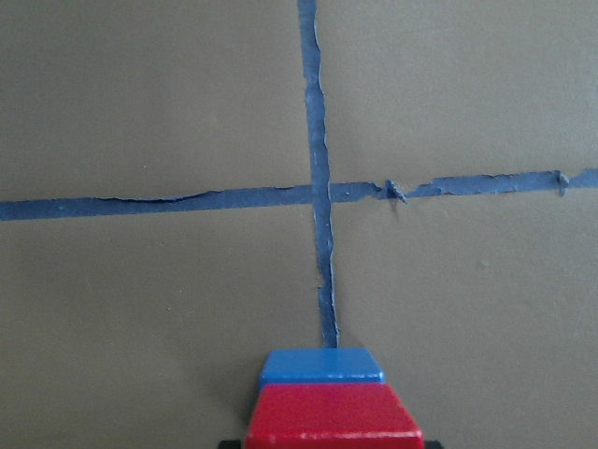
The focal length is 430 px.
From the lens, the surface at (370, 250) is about 0.223 m away.
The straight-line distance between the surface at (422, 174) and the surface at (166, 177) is 0.133 m.
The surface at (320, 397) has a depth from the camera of 0.153 m.
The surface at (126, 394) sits 0.218 m from the camera.
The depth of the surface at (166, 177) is 0.226 m.
